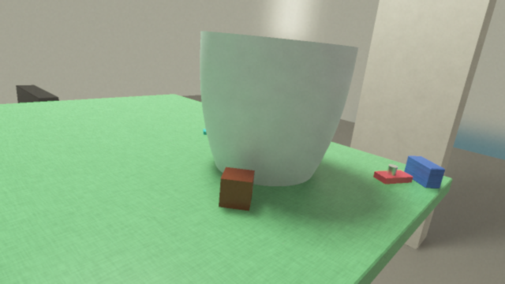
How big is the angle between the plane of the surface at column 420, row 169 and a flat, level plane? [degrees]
90°
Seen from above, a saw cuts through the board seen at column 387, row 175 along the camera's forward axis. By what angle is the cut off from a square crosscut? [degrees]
19°
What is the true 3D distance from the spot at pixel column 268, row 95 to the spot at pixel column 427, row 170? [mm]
329 mm
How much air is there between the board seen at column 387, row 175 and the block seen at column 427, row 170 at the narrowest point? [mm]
10 mm
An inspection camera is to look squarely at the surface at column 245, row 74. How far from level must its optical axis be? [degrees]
2°
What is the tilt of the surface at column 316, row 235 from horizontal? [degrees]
0°
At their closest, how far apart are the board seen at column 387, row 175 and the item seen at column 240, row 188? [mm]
251 mm
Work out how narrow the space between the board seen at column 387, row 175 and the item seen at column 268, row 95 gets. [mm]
102 mm
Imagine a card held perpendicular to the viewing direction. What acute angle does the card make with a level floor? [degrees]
73°
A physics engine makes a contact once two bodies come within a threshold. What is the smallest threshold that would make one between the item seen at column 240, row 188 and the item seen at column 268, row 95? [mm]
28 mm
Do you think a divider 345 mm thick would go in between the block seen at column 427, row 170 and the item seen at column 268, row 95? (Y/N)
N
